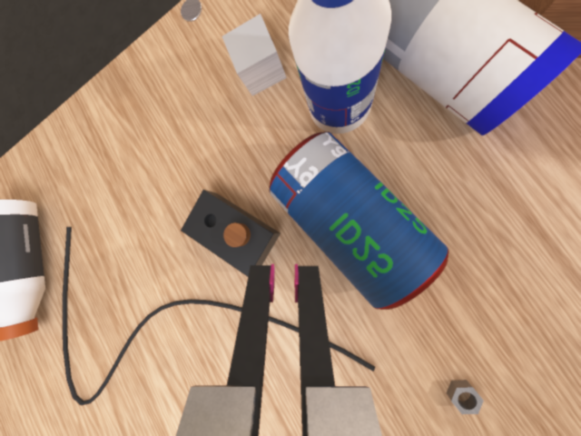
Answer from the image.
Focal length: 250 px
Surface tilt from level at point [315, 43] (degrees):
60
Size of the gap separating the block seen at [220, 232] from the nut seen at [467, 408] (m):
0.180
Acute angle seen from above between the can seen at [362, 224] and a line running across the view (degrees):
47
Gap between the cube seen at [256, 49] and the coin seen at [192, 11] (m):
0.071
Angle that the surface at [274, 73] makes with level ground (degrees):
90
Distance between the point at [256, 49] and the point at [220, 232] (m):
0.155
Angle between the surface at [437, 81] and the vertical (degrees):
13
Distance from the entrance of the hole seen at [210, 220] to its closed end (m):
0.007
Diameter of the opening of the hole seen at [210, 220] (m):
0.012
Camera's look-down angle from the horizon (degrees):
78
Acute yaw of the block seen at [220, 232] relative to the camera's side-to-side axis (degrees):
31
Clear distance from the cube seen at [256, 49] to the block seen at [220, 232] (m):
0.101
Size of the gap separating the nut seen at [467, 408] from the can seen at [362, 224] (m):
0.086
